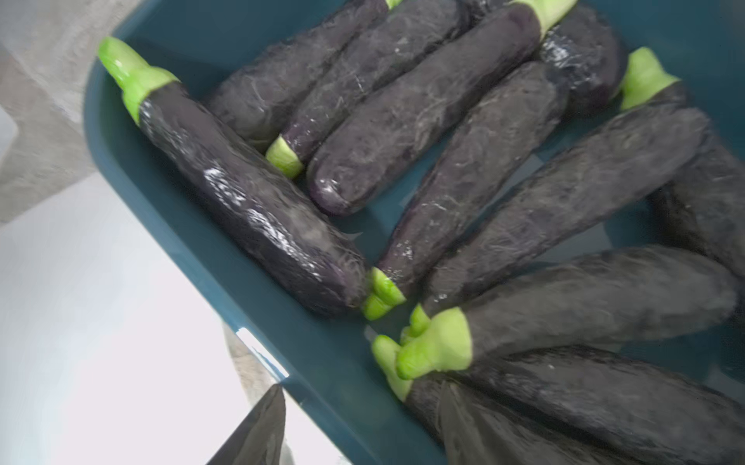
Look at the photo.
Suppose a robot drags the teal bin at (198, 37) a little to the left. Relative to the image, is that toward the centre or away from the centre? away from the centre
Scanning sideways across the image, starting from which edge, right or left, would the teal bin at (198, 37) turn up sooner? left
